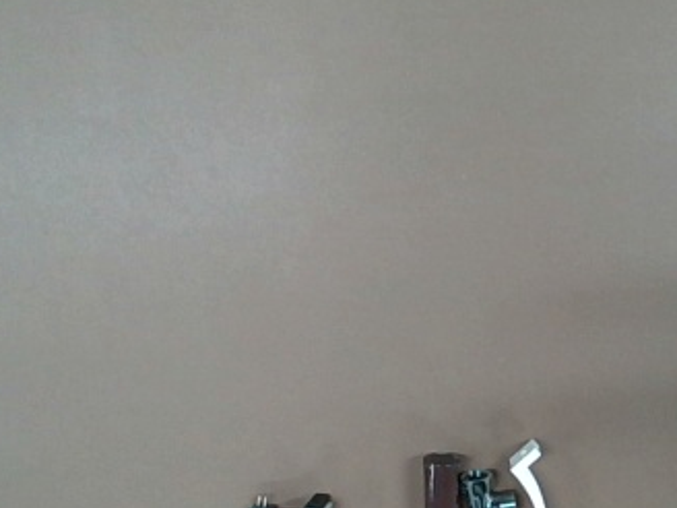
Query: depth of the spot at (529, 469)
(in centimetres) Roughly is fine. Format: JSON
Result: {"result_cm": 60}
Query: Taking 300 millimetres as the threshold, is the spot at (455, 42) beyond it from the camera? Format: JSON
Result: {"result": true}
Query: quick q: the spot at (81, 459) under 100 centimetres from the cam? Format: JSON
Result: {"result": true}
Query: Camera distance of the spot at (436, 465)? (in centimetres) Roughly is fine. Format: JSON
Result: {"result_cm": 59}
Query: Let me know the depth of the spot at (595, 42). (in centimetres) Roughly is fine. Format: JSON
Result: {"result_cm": 58}
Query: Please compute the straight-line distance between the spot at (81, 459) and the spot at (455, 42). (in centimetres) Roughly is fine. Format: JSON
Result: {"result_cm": 43}
